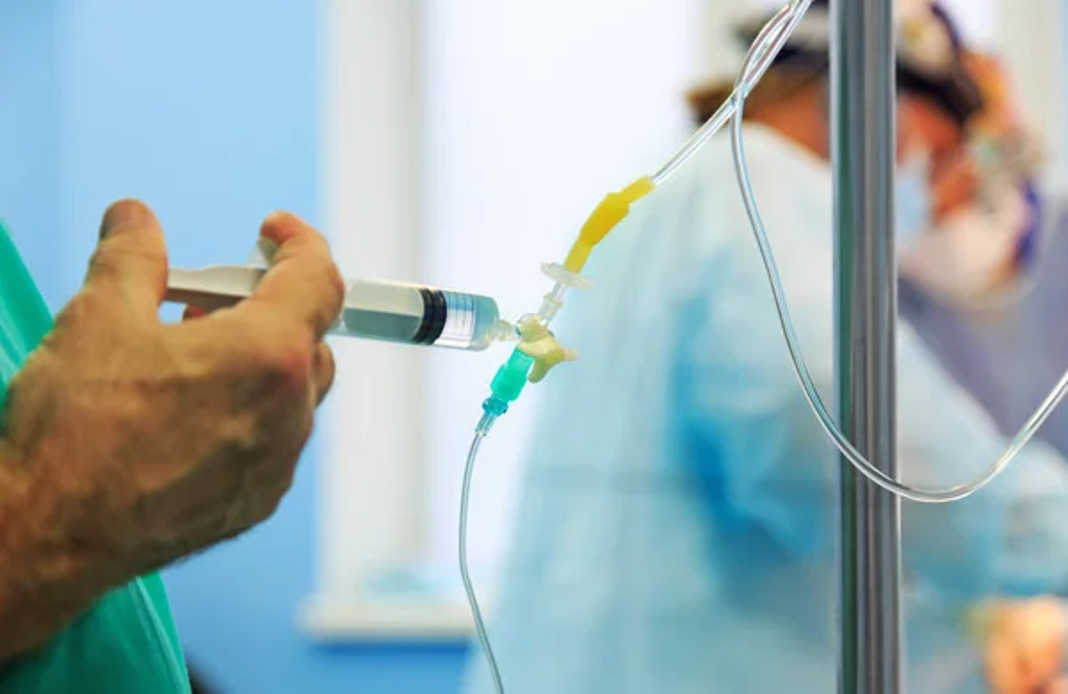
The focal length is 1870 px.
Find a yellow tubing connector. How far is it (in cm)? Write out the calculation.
Location: (606, 221)
Endpoints: (565, 267), (645, 177)
Apparent span = √((645 − 565)² + (267 − 177)²) = 120 px
Real span ≈ 4.8 cm
Distance from the camera = focal length × real span / apparent span = 1870 × 4.8 / 120 = 74.8 cm
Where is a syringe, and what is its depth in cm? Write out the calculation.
Location: (365, 308)
Endpoints: (169, 280), (515, 330)
Apparent span = √((515 − 169)² + (330 − 280)²) = 350 px
Real span ≈ 13.3 cm
Distance from the camera = focal length × real span / apparent span = 1870 × 13.3 / 350 = 71.1 cm
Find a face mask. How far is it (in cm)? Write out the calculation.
Location: (970, 250)
Endpoints: (922, 287), (1027, 205)
Apparent span = √((1027 − 922)² + (287 − 205)²) = 133 px
Real span ≈ 12.3 cm
Distance from the camera = focal length × real span / apparent span = 1870 × 12.3 / 133 = 172.9 cm
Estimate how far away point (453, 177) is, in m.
2.241
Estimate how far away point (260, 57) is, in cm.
199.5
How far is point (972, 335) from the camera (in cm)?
164.4
